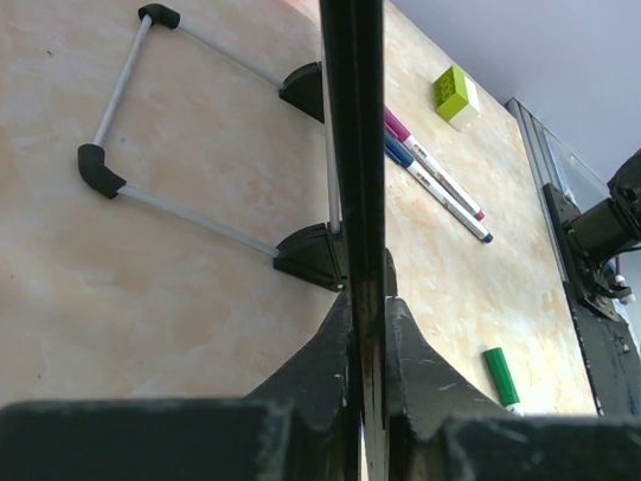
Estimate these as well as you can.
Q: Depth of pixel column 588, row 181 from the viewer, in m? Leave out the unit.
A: 0.812
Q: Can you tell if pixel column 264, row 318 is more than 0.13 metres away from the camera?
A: yes
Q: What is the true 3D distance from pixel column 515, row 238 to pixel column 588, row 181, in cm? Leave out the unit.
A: 41.5
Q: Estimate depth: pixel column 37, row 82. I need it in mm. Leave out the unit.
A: 245
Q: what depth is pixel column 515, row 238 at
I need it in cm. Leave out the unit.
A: 49.6
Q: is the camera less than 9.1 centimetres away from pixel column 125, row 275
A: no
